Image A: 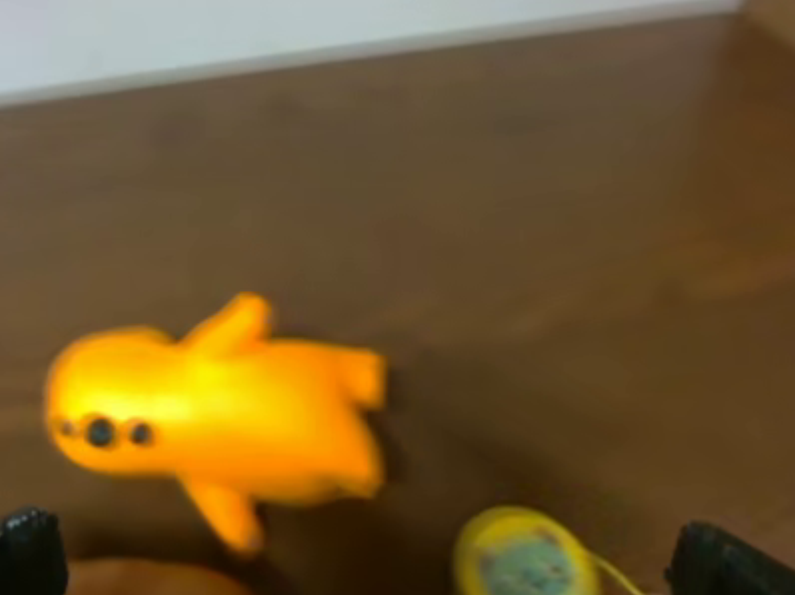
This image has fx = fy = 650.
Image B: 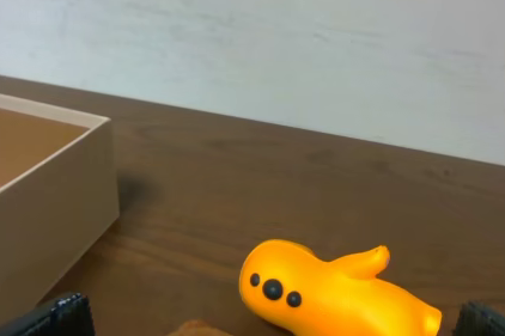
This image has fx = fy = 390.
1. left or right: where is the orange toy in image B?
right
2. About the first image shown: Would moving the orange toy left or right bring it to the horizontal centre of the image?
right
